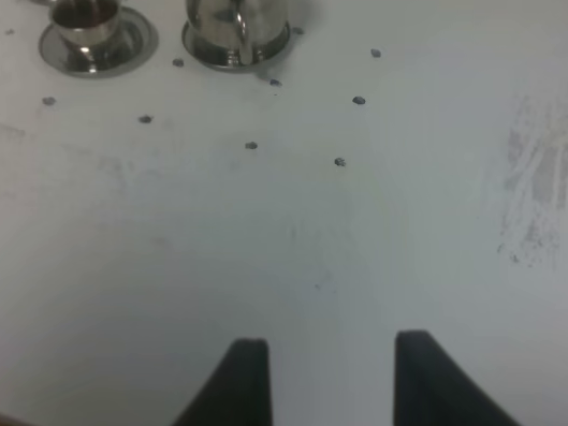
> Which has more distance from the camera: pixel (82,228) or the teacup @ (84,14)?
teacup @ (84,14)
> Range to pixel (115,194), in cm? Digits only.
47.1
> From where this photo was taken, how far away is pixel (363,363), in cm? Digits only.
39.2
> What's the distance from my viewpoint to pixel (202,116), in cm? Digits only.
52.0
> depth of pixel (447,331)
Use cm. Digits only.
40.4
> Is it pixel (281,37) or pixel (140,171) that's closer to the camera?
pixel (140,171)
